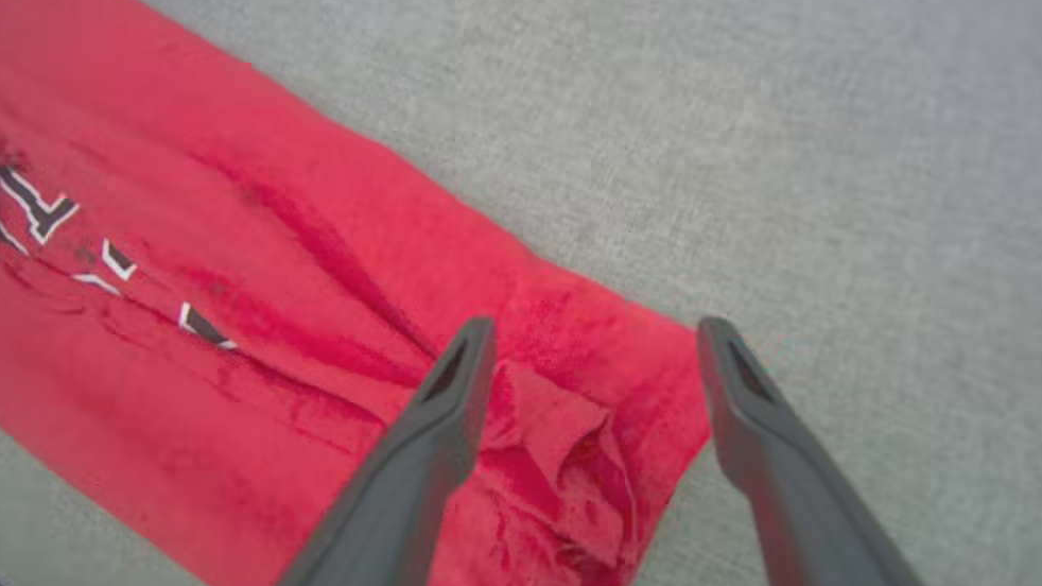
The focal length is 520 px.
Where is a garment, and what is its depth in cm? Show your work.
Pixel: (202, 275)
Edge pixels: (121, 519), (351, 132)
Span in the image = √((351 − 121)² + (519 − 132)²) = 450 px
Real span ≈ 15.4 cm
Distance from the camera = focal length × real span / span in the image = 520 × 15.4 / 450 = 17.8 cm
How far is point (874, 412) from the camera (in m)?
0.16
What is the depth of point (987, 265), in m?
0.17
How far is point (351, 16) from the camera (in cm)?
20.9
